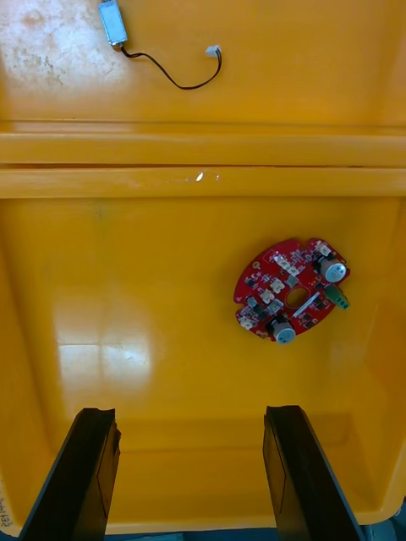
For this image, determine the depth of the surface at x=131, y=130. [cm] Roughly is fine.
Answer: 21 cm.
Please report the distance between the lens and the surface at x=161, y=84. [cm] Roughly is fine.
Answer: 21 cm.
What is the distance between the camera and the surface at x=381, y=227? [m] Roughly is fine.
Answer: 0.25 m.
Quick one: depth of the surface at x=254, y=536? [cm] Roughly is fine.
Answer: 33 cm.
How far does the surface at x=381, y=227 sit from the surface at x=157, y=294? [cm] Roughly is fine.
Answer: 18 cm.
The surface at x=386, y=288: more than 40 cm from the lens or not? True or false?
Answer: False.
